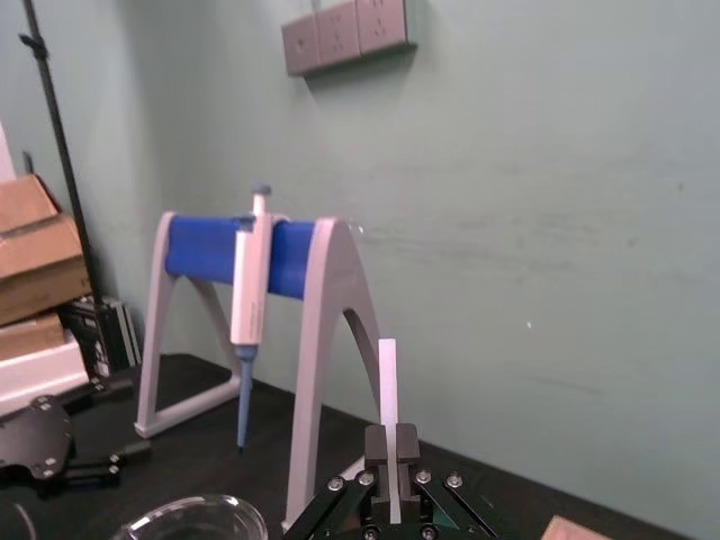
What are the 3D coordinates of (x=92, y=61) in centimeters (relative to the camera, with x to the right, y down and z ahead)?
(-81.4, -64.8, 131.5)

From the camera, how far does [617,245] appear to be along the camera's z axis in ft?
1.876

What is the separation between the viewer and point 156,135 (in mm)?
1193

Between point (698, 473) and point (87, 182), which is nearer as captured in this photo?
point (698, 473)

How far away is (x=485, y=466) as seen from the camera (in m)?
0.461

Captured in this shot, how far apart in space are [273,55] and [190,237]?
20.53 inches

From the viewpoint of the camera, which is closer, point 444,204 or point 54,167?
point 444,204

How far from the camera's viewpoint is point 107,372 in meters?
1.537

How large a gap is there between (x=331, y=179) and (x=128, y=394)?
1.806ft

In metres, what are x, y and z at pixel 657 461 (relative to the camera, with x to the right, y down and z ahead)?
(0.403, 0.254, 0.604)

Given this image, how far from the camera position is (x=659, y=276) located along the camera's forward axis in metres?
0.550

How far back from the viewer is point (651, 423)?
1.955 ft

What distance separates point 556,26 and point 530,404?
1.773ft

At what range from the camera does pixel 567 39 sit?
0.550m

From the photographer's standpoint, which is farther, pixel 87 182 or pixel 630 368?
pixel 87 182

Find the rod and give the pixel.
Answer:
(388,377)

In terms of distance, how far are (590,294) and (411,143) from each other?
35.6 centimetres

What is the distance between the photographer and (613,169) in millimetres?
553
